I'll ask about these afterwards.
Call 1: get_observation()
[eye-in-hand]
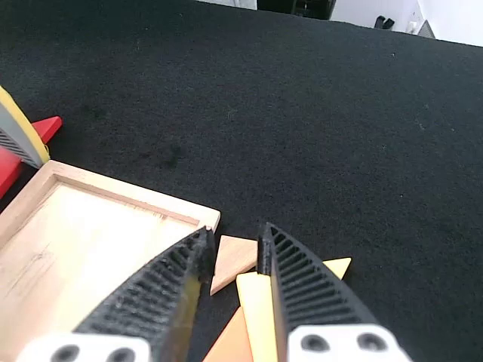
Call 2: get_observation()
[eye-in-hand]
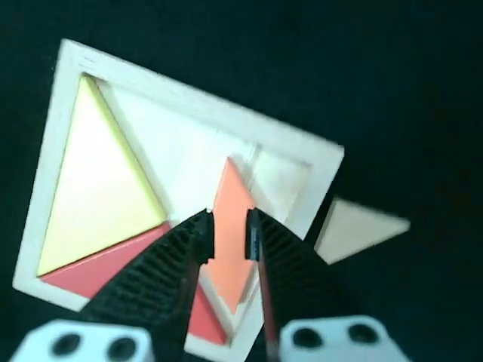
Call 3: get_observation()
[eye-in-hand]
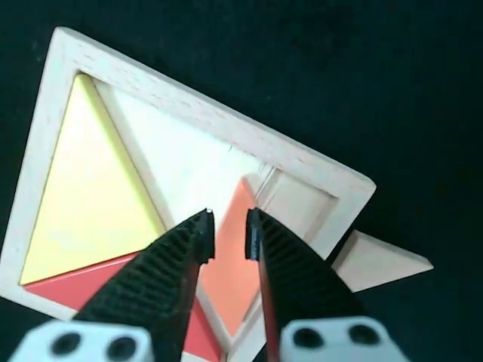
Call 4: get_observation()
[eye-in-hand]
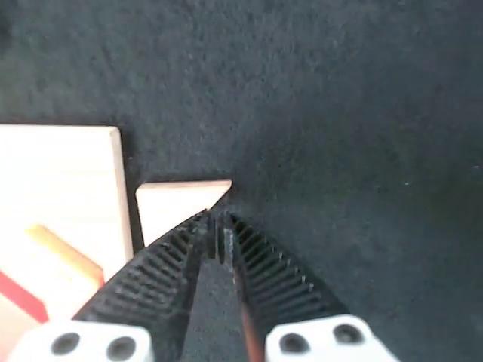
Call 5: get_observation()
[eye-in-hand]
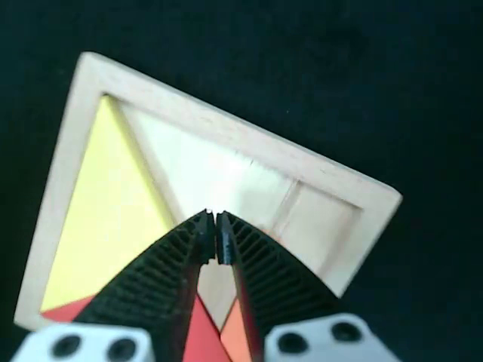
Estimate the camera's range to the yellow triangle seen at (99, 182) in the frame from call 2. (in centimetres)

That's 15.1 centimetres.

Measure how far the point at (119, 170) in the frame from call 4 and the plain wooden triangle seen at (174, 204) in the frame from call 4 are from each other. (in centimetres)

approx 2.3 centimetres

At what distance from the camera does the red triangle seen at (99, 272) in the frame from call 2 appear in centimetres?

The depth is 15.9 centimetres.

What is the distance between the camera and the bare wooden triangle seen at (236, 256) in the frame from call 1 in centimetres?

Approximately 18.9 centimetres.

